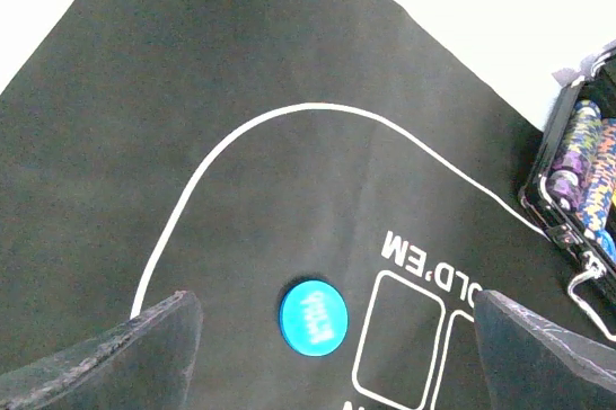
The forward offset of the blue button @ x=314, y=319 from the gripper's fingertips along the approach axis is 8.6 cm.
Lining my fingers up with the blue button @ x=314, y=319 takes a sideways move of 1.4 cm left.
